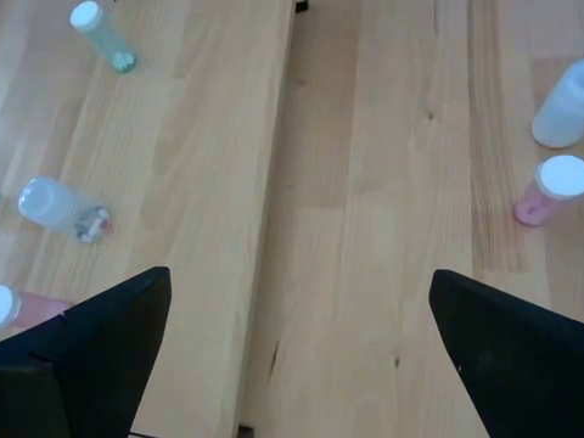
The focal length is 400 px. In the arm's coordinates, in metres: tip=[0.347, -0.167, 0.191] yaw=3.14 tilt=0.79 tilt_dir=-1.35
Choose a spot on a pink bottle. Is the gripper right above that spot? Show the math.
Pink bottle: at (562, 181)
Where the gripper would land: (340, 357)
Offset right in the image ≈ 0.140 m
Offset up in the image ≈ 0.088 m
Image right, in the arm's axes = (cos(yaw), sin(yaw)) = (cos(3.14), sin(3.14)) = (-1.000, 0.002)
Image up, in the arm's axes = (-sin(yaw), cos(yaw)) = (-0.002, -1.000)
Move = offset right × image right + offset up × image up = 0.140 × (-1.000, 0.002) + 0.088 × (-0.002, -1.000) = (-0.140, -0.088) m
New position = tip + move = (0.347, -0.167) + (-0.140, -0.088) = (0.207, -0.255) m
Distance to move = √((-0.140)² + (-0.088)²) = 0.165 m
Lined up (within 0.02 m)? 0.165 ≥ 0.02, so no
